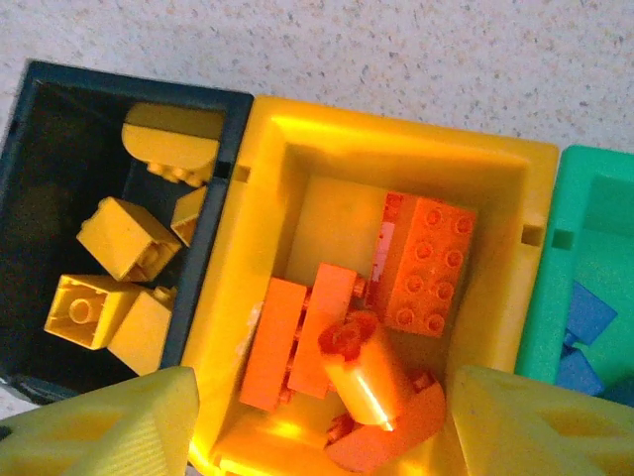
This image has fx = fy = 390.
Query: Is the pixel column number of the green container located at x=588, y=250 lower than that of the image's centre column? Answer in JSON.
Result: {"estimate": "no"}
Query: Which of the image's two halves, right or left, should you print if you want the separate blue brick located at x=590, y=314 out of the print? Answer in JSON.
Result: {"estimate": "left"}
